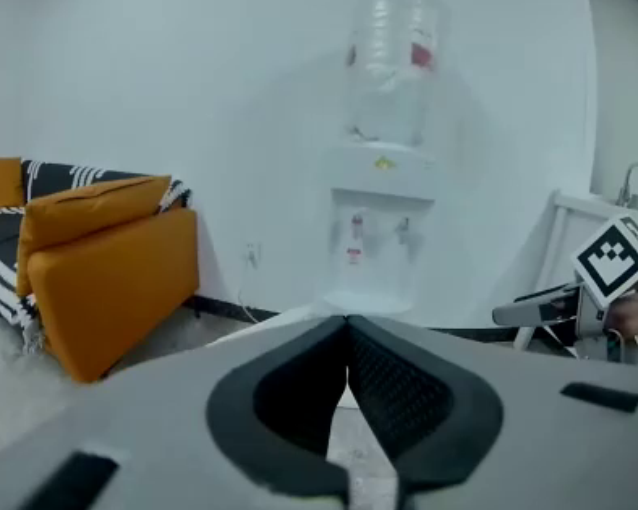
How far away does the spot at column 204, row 42 sit from the point where this was shot? (in cm)

74.0 cm

Is it the spot at column 212, row 109 or the bottle at column 397, row 52 that's closer to the camera?

the bottle at column 397, row 52

How distant is the spot at column 204, row 42 from the bottle at column 397, row 52? (in cm)

84.3 cm

depth from camera for the spot at column 365, row 60
(in cm)

47.3 cm

How much distance lies between the spot at column 368, row 21 and the spot at column 212, row 109, point to point? (in cm)

69.6 cm

From the camera's point of view, which is nearer: the spot at column 282, row 144 or the spot at column 182, row 339?

the spot at column 282, row 144

